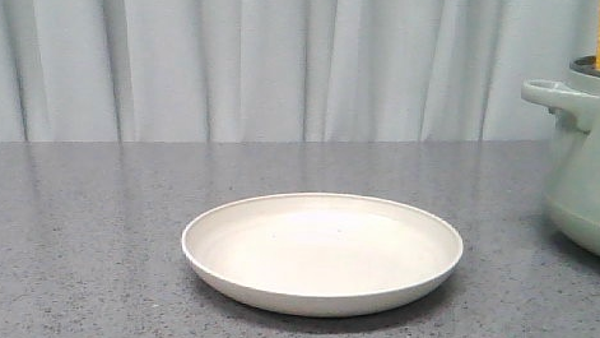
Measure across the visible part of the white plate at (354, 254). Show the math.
Real span: about 18.8 cm
Edge pixels: (185, 254), (461, 254)
Apparent span = 461 - 185 = 276 px
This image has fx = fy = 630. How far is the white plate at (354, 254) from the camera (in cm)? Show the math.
Depth = focal length * real span / apparent span = 630 * 18.8 / 276 = 42.9 cm
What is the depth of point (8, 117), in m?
0.833
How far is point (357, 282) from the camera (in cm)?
42.8
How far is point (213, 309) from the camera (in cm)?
40.3
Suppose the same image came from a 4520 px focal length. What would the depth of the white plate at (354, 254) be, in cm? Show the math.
Depth = focal length * real span / apparent span = 4520 * 18.8 / 276 = 307.9 cm
